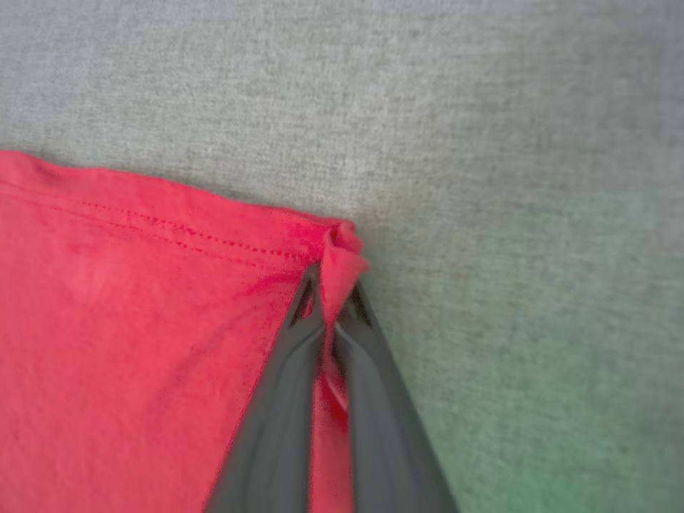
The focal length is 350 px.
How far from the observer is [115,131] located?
0.111 metres

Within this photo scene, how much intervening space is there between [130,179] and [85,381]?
0.236 ft

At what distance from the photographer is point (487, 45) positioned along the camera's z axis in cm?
8.6

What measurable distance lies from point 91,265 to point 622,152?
0.157m

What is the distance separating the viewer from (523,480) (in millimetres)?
88

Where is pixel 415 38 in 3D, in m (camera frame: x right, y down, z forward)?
(0.019, -0.057, 0.090)

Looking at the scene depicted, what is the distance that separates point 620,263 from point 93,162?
0.522 feet

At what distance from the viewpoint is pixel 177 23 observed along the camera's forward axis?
0.103 metres

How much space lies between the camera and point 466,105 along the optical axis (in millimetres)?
87

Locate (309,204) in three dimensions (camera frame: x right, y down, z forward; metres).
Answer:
(-0.009, -0.015, 0.097)

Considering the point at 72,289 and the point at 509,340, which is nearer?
the point at 509,340

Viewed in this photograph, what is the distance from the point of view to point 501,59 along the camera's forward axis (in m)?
0.086

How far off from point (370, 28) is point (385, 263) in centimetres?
6.3

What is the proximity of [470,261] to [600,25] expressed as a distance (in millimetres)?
64

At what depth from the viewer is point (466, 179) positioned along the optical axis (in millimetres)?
87

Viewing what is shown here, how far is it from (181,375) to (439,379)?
3.04 inches

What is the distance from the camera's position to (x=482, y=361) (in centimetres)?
8.9

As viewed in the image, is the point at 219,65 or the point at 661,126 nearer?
the point at 661,126

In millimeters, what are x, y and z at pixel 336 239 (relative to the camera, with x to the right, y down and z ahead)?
(-1, -5, 91)

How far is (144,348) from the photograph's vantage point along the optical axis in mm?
109

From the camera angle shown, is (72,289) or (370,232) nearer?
(370,232)
